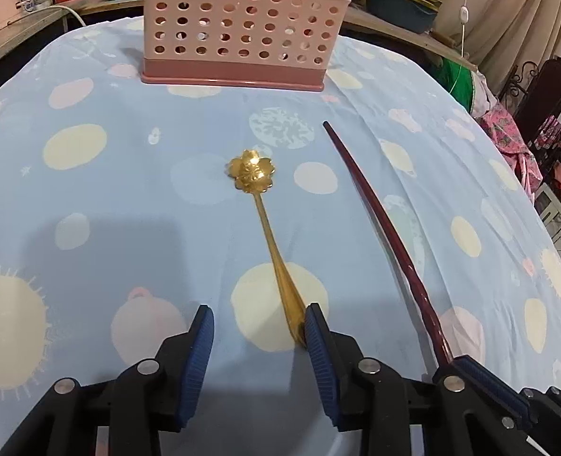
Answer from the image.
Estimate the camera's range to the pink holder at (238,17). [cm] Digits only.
19.9
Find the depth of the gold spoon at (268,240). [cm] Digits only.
15.5
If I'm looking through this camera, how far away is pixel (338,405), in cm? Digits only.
6.7
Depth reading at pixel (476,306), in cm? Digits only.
15.9
